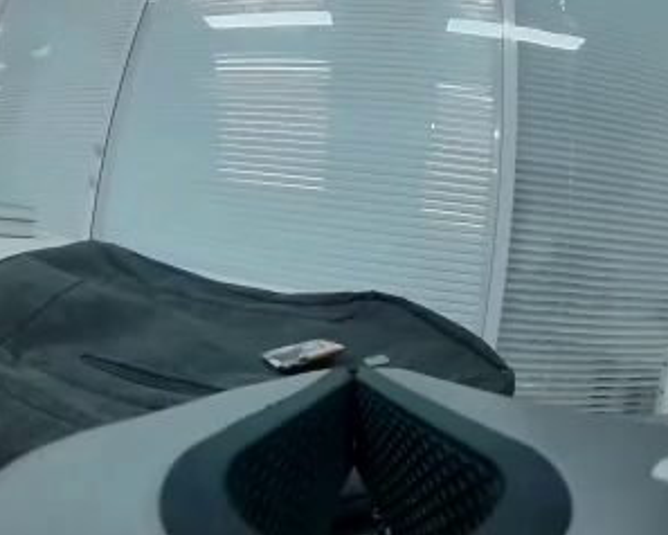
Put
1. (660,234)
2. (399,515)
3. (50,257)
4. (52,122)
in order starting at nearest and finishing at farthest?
(399,515) < (50,257) < (660,234) < (52,122)

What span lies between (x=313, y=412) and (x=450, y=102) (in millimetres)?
829

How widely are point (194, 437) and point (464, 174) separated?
793 millimetres

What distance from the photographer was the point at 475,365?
0.905 ft

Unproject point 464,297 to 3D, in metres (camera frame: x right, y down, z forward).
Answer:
(0.303, 0.077, 0.766)

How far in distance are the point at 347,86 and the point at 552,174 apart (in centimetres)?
55.3

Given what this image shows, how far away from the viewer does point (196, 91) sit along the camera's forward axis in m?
0.84

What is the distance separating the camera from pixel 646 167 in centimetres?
64.5

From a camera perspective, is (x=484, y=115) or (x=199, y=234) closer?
(x=484, y=115)

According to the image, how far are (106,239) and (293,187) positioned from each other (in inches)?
23.78

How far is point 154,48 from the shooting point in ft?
2.80

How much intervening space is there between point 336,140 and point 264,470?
2.615 ft

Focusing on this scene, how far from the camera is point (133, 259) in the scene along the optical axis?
37.4 centimetres

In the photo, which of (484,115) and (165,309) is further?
(484,115)

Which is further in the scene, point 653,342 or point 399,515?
point 653,342

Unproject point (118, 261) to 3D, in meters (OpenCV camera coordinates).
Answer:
(-0.244, 0.000, 0.353)

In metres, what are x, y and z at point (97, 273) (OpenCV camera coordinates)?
(-0.241, 0.013, 0.313)

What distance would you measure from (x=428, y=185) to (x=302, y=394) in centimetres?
73.8

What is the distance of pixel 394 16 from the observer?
2.397 ft

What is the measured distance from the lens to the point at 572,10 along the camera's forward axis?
24.96 inches

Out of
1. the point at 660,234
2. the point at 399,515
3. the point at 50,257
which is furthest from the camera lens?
the point at 660,234

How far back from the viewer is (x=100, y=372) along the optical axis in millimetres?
190

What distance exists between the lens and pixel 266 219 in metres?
0.83
